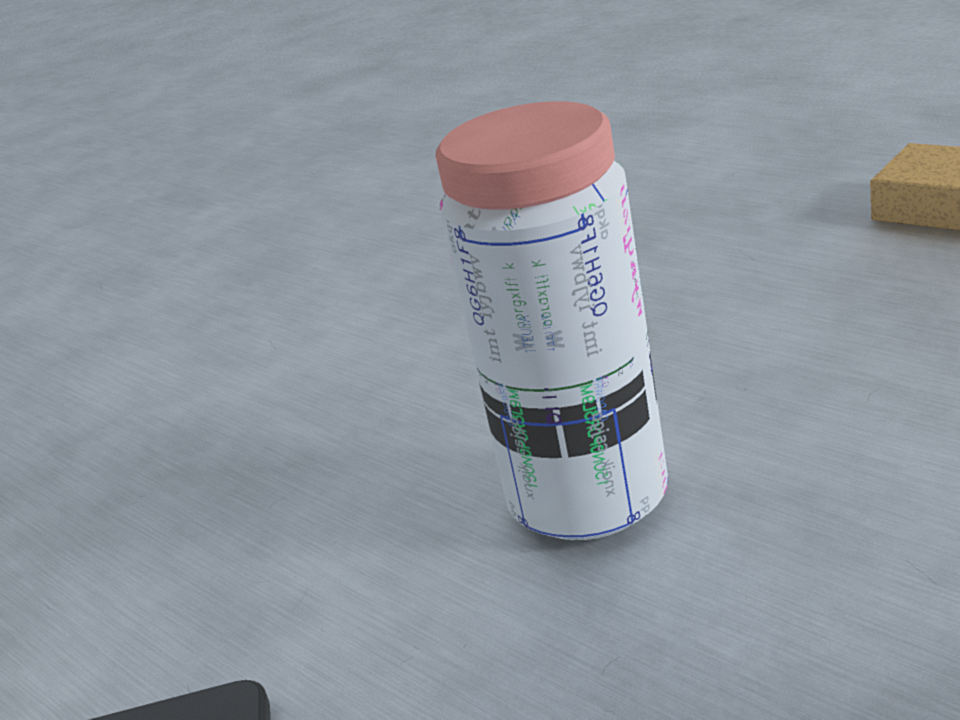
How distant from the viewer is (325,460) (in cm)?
51.3

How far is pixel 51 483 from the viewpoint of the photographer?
1.773 feet

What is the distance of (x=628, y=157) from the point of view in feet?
2.437

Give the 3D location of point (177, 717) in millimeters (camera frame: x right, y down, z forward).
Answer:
(-97, 115, 385)

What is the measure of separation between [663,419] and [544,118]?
15.5cm

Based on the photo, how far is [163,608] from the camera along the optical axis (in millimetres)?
447

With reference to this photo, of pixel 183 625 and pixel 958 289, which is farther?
pixel 958 289

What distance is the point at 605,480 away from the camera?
415 millimetres

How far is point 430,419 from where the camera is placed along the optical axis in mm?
525

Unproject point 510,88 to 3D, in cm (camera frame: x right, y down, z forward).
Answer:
(2.3, -20.6, 90.7)

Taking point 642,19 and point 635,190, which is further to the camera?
point 642,19

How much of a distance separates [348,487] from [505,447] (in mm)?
97

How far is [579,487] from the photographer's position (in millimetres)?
415

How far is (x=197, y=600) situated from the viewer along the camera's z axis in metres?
0.448

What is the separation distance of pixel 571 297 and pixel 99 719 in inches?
8.10

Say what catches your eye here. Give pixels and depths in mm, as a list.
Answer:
- jar (555, 315): 381 mm

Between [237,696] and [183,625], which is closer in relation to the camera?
[237,696]

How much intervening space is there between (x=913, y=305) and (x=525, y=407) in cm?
22.1
